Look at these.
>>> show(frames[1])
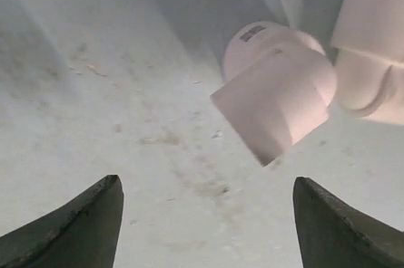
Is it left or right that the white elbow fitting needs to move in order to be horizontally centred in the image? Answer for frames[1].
Left.

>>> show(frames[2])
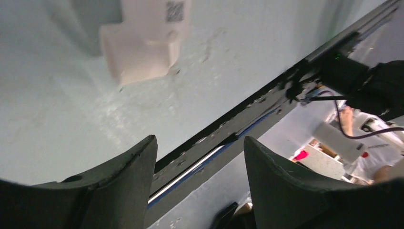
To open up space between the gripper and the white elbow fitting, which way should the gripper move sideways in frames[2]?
Right.

